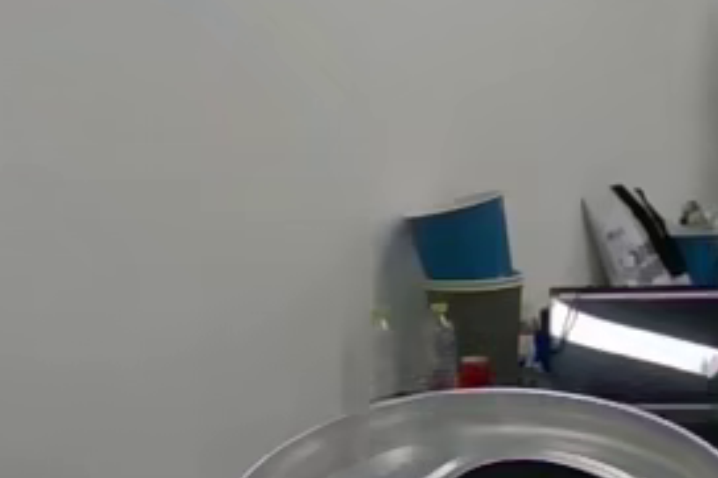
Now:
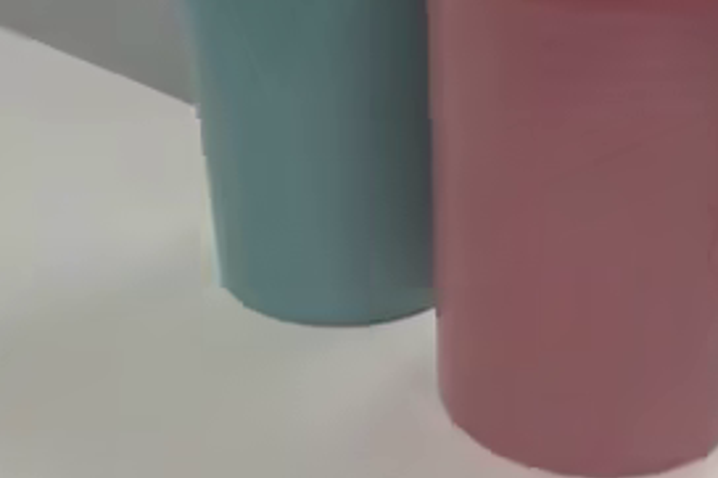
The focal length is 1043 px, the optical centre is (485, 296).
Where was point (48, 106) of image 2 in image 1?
out of view
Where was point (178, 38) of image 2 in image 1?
out of view
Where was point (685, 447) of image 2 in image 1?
out of view
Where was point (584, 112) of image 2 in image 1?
out of view
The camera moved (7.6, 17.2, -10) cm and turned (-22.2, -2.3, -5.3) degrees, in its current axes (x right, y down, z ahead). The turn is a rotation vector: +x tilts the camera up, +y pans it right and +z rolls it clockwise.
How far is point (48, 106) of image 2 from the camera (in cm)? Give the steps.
Same point in image 1: out of view, so can't triangulate
Depth by eye ~ 82.4 cm
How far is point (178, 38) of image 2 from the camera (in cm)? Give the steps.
Same point in image 1: out of view, so can't triangulate
Depth by eye ~ 176.4 cm
